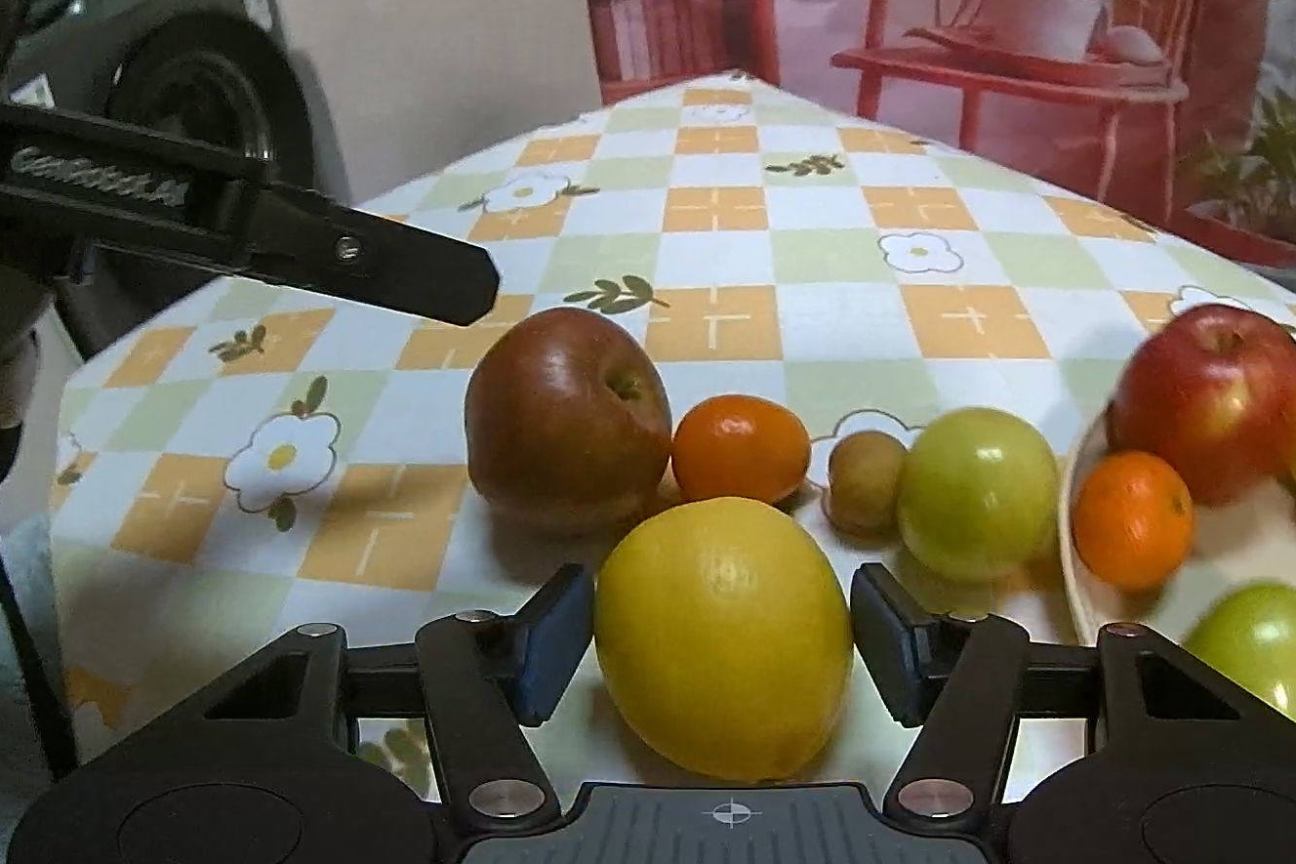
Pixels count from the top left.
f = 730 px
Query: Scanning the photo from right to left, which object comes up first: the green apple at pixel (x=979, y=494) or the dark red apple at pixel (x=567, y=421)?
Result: the green apple
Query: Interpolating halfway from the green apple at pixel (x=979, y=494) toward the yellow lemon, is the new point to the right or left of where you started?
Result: left
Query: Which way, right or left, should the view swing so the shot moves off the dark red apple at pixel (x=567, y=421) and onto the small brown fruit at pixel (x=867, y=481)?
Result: right
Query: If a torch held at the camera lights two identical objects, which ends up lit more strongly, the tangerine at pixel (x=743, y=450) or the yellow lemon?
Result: the yellow lemon
